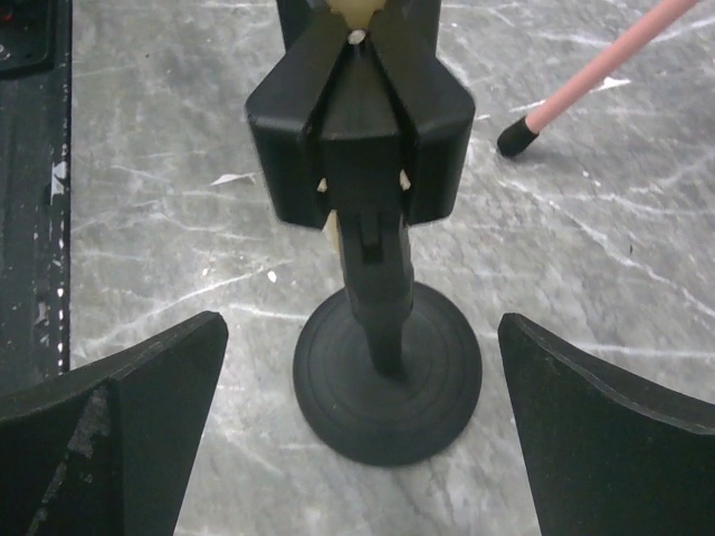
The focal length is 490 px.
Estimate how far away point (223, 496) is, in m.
0.264
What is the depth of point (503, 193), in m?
0.335
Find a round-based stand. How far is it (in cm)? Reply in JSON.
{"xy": [387, 419], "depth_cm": 26.7}
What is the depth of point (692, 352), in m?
0.284
